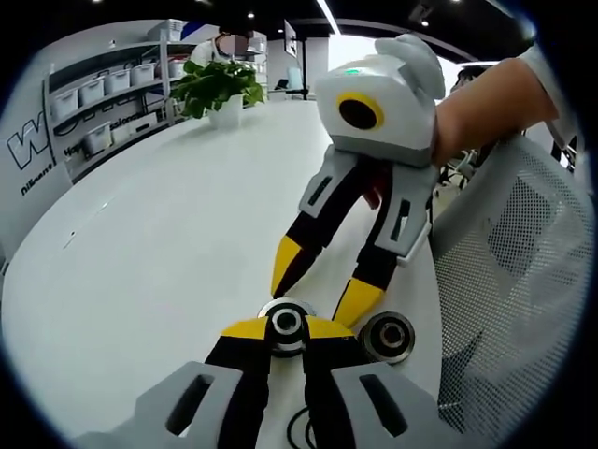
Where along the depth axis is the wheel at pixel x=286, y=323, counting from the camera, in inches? 4.9 in
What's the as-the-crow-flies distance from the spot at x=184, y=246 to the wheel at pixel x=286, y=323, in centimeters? 14.9 cm
